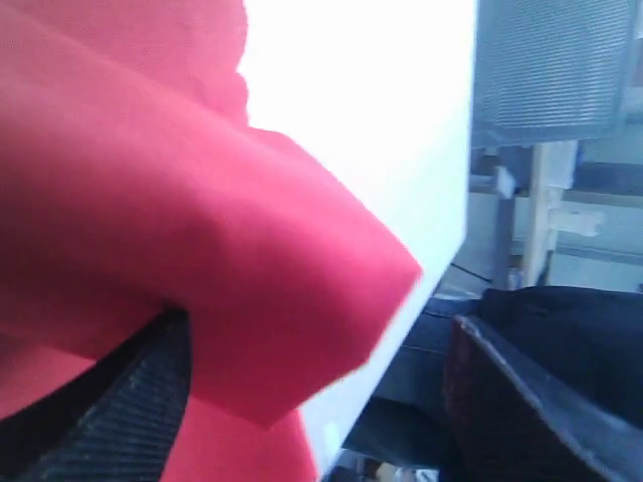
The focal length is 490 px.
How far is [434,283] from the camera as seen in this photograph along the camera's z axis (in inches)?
23.36

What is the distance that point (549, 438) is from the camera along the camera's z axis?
0.242 ft

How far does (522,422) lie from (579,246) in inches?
153.68

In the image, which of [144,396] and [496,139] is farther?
[496,139]

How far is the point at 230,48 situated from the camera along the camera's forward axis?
22.5 centimetres

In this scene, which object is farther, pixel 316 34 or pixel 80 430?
pixel 316 34

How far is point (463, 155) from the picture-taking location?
61.2 cm

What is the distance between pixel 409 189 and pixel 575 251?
11.657 ft

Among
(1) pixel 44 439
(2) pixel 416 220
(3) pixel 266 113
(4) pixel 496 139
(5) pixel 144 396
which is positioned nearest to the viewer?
(1) pixel 44 439

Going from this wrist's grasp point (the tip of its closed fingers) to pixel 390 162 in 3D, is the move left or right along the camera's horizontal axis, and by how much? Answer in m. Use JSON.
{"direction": "right", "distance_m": 0.059}

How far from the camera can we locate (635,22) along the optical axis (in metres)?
0.86

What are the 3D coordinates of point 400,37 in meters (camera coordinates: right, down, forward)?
(0.066, -0.146, 0.401)

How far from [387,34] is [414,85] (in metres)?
0.08

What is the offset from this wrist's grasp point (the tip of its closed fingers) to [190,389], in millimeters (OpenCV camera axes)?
(-33, 10, 2)

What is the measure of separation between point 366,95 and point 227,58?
0.16 meters

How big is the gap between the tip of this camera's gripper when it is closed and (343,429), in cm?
33.5

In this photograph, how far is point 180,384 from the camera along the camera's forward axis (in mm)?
110

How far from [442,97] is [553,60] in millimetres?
536

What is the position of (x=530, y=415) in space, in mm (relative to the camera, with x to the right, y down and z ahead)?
(34, 32, 80)

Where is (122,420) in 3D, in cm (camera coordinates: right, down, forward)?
(-3.2, 3.3, 8.1)

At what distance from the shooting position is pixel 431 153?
510mm

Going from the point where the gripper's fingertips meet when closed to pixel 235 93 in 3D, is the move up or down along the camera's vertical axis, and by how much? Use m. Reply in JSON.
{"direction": "up", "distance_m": 0.090}

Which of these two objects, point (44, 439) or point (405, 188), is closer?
point (44, 439)

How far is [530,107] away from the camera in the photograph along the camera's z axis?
94.8 cm

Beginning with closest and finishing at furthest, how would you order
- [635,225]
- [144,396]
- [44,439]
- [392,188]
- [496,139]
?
[44,439], [144,396], [392,188], [496,139], [635,225]

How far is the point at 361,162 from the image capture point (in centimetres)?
37.5

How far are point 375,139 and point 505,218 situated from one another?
56.71 inches
